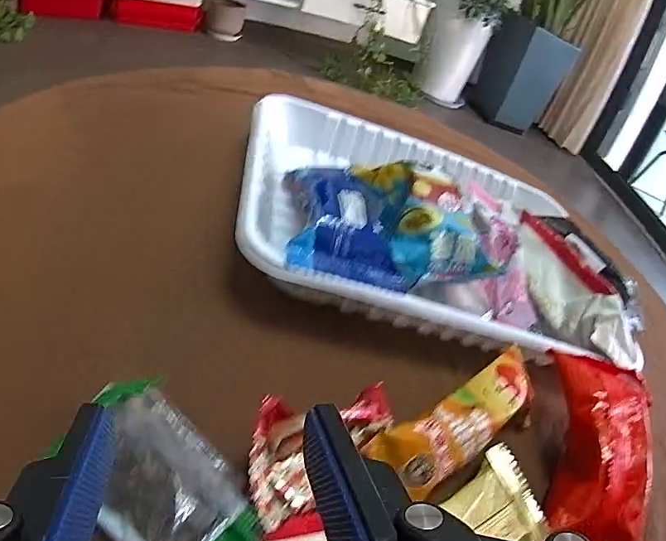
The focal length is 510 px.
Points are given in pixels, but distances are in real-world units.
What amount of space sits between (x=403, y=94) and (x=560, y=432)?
6.049 feet

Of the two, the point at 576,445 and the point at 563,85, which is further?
the point at 563,85

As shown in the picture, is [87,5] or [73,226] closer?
[73,226]

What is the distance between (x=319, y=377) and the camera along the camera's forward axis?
0.231 metres

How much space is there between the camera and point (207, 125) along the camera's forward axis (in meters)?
0.365

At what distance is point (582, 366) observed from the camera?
0.243 meters

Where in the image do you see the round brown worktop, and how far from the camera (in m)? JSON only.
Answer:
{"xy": [25, 272], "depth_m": 0.210}

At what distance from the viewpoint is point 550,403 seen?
0.281m

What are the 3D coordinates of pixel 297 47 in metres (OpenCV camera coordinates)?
(-0.111, -0.933, 2.010)

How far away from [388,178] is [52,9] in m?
1.894

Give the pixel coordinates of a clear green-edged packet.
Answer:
(170,495)

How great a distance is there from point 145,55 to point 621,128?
2303 mm

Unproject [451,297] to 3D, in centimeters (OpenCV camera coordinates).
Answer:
(6.8, 1.4, 28.6)

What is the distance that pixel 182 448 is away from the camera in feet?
0.499

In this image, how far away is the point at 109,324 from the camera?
0.684ft

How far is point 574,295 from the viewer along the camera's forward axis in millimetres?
312

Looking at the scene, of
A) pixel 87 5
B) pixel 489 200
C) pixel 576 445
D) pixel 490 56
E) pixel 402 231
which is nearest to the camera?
pixel 576 445

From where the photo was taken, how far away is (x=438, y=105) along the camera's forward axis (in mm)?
2131

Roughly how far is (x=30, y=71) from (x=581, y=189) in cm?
224.3
